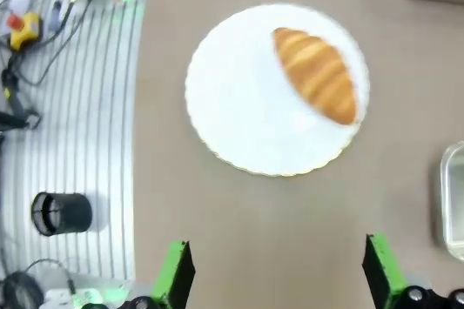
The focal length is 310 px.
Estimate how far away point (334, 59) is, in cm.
33.3
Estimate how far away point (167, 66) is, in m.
0.408
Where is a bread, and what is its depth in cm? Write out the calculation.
Position in the image: (315, 74)
Opposite edges: (294, 89), (344, 58)
Span in the image = sqrt((344 - 294)^2 + (89 - 58)^2) = 59 px
Actual span ≈ 6.8 cm
Depth = focal length * actual span / span in the image = 310 * 6.8 / 59 = 35.7 cm
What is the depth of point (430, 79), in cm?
36.0
